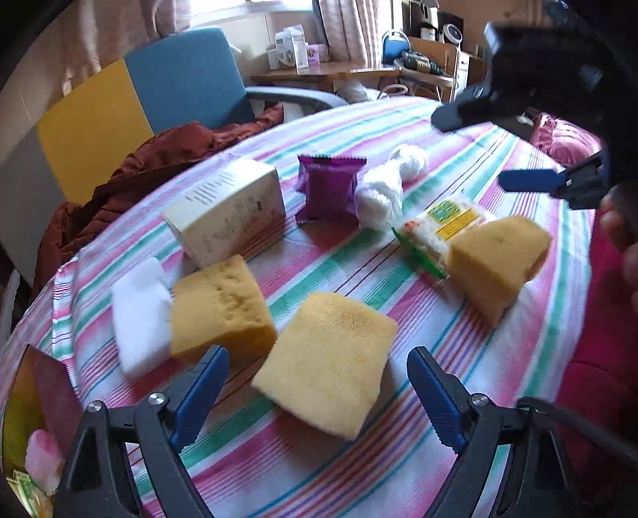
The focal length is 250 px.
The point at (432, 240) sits 7 in from the camera.
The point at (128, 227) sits 10 in from the camera.
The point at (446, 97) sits 52 in from the camera.
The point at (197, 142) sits 15 in from the camera.
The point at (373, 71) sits 28 in from the camera.
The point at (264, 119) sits 18 in from the camera.
